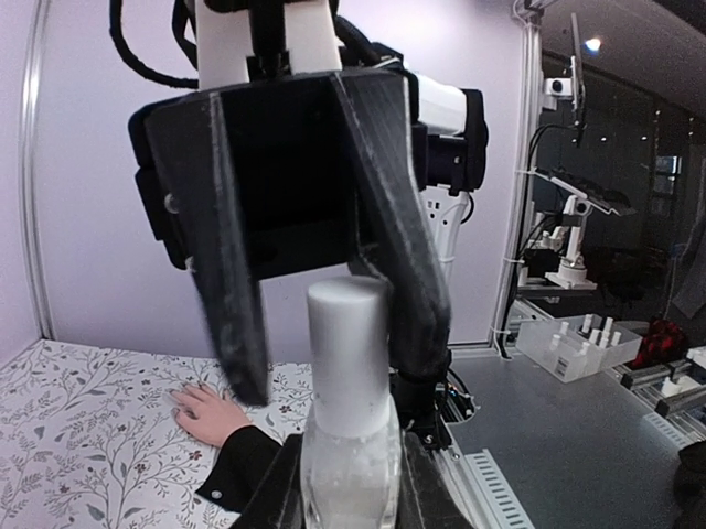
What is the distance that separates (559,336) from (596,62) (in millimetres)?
3839

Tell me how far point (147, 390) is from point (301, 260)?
554 millimetres

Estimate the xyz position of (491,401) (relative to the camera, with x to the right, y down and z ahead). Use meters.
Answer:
(0.240, 0.240, 0.573)

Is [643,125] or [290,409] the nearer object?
[290,409]

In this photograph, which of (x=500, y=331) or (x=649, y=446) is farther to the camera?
(x=500, y=331)

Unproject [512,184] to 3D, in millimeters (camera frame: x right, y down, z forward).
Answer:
(326, -150, 696)

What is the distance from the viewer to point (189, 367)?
62.0 cm

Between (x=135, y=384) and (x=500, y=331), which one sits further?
(x=500, y=331)

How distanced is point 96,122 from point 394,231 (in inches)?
30.12

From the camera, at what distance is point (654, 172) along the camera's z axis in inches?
130.88

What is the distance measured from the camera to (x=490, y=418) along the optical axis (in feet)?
1.731

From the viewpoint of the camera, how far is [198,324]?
695 millimetres

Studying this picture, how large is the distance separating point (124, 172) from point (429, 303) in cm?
72.5

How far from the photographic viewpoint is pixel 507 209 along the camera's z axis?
2.323ft

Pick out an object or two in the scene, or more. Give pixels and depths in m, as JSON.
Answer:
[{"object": "small pale translucent bottle", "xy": [348, 468], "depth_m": 0.068}, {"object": "white cap", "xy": [348, 353], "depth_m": 0.068}]

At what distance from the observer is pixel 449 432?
49.6cm

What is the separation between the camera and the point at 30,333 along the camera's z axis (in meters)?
0.606

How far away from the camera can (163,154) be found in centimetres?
7.8
